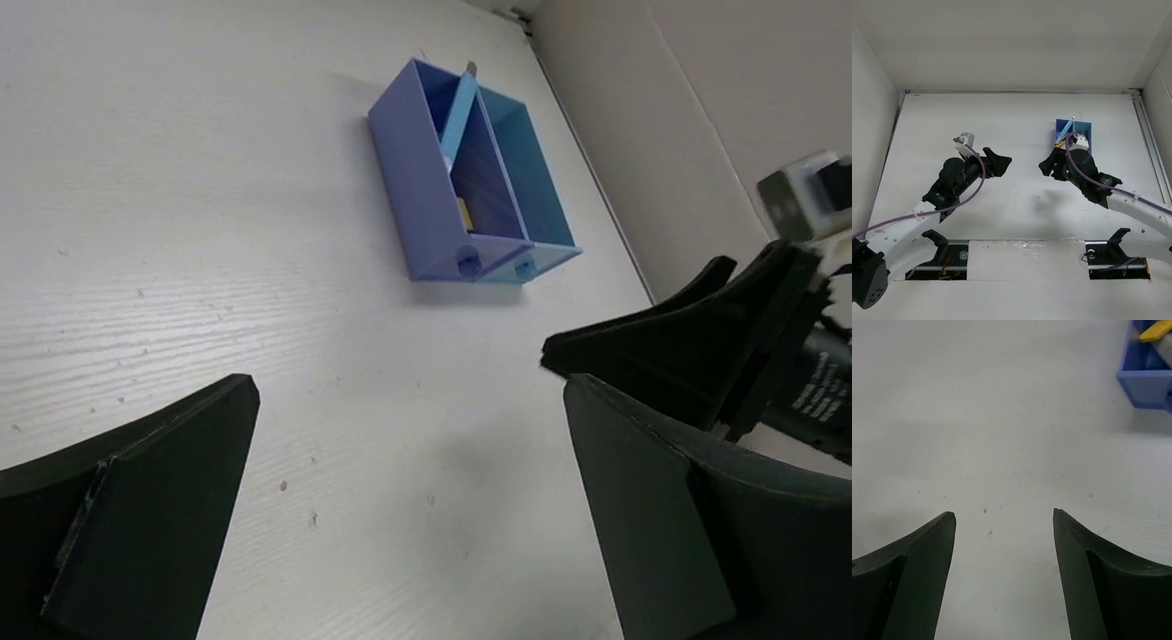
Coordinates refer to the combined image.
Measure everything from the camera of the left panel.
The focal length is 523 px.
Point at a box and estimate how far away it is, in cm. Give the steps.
Location: (426, 174)
Endpoints: (417, 59), (503, 284)
Size in the image = √((503 − 417)² + (284 − 59)²) = 241 px
Real size ≈ 20.5 cm
Depth = focal length × real size ÷ size in the image = 523 × 20.5 ÷ 241 = 44.5 cm
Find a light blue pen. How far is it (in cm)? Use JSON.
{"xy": [455, 117], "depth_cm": 43.4}
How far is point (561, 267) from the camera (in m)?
0.584
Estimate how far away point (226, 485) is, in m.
0.128
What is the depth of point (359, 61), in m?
0.491
